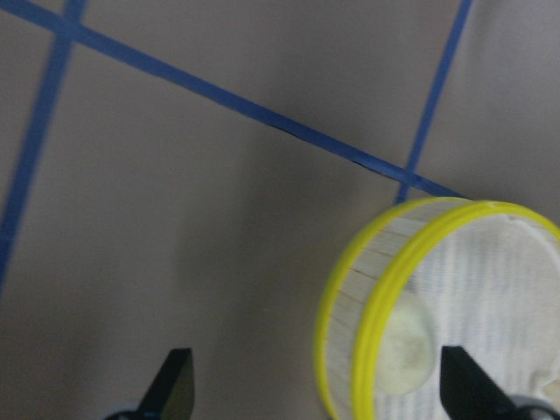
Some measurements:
Question: Distance of the point at x=366, y=199 from the lens?
a. 21 inches
b. 12 inches
c. 7 inches
Answer: b.

Question: Could you estimate how far the point at x=115, y=173 is from the camera?
a. 9 inches
b. 14 inches
Answer: a.

Question: Depth reading at the point at x=12, y=155?
a. 2 inches
b. 8 inches
c. 16 inches
d. 4 inches
Answer: b.

Question: When you look at this photo, can you tell me which of the two, the point at x=532, y=198 or the point at x=31, y=123, is positioned farther away from the camera that took it?
a. the point at x=31, y=123
b. the point at x=532, y=198
Answer: b.

Question: Guess how far the point at x=224, y=354 is from the lens.
a. 5 inches
b. 11 inches
Answer: b.

Question: If I drew a straight line from the point at x=532, y=198 to the point at x=31, y=123, how long would it be?
a. 29 inches
b. 95 inches
c. 16 inches
d. 52 inches
Answer: c.

Question: Distance from the point at x=12, y=155 to the point at x=224, y=354?
a. 14 inches
b. 7 inches
c. 28 inches
Answer: b.

